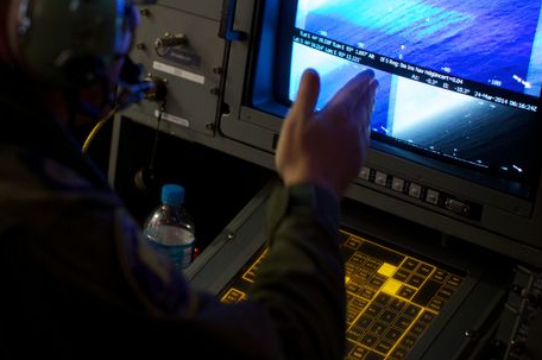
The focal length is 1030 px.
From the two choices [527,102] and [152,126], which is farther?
[152,126]

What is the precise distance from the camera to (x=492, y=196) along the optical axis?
223 cm

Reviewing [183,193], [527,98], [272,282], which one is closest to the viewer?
[272,282]

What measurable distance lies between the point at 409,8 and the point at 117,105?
0.77m

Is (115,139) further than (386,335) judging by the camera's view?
Yes

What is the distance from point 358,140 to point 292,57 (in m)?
0.79

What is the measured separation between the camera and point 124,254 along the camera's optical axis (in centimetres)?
136

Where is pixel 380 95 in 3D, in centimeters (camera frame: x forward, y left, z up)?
(237, -25, 19)

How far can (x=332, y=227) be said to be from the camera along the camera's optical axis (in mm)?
1607

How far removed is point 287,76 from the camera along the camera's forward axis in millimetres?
2537

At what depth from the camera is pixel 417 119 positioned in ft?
7.66

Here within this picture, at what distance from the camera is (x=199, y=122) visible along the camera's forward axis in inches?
104

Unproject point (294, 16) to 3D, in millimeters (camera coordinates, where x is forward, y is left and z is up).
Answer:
(2462, -56, 393)

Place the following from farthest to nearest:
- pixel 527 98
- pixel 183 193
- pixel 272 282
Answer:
pixel 183 193 > pixel 527 98 > pixel 272 282

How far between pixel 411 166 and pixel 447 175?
9cm

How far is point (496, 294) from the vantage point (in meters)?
2.38

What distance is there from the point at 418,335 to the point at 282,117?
607mm

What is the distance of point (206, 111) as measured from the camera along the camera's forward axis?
103 inches

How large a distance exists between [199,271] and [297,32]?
0.63 metres

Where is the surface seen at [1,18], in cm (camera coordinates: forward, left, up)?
(143, 38, 23)

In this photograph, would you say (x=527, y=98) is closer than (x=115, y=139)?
Yes

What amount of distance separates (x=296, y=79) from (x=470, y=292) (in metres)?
0.65

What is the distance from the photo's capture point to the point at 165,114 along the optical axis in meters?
2.70
